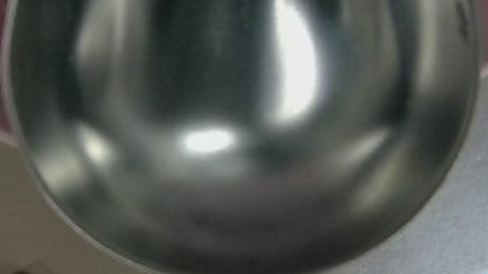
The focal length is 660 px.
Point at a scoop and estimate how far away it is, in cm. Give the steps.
Position in the image: (241, 43)
Edge pixels: (13, 123), (467, 123)
Span in pixels = 467 - 13 = 454 px
Actual span ~ 8.5 cm
Depth = focal length * actual span / span in pixels = 660 * 8.5 / 454 = 12.4 cm
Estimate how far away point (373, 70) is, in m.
0.122
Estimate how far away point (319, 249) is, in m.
0.117
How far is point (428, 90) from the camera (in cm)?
12.3
